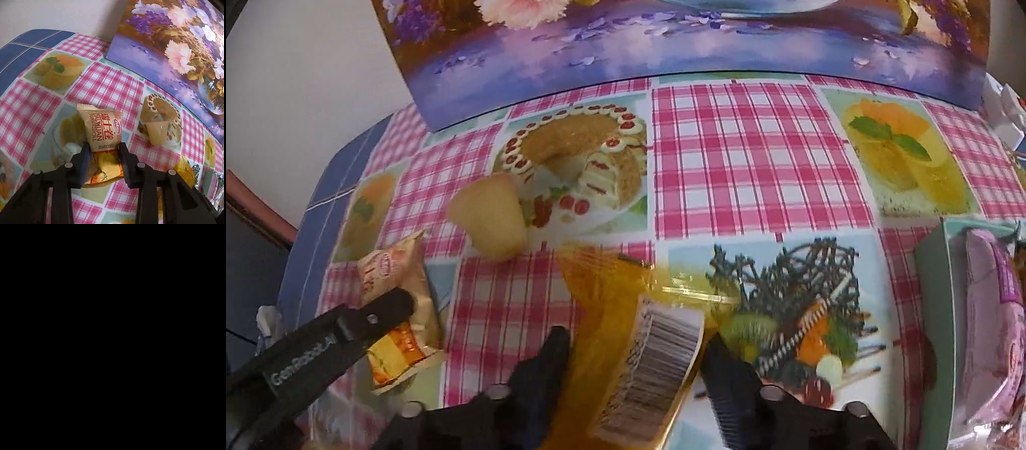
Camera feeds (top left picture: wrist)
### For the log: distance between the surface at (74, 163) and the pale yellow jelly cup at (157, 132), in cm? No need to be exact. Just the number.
12

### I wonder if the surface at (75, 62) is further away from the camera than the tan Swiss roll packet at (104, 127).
Yes

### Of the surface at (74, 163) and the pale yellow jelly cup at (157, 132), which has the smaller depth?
surface at (74, 163)

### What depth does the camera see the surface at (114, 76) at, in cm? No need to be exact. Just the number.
21

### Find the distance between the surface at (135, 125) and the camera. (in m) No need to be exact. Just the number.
0.17

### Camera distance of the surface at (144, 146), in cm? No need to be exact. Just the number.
16

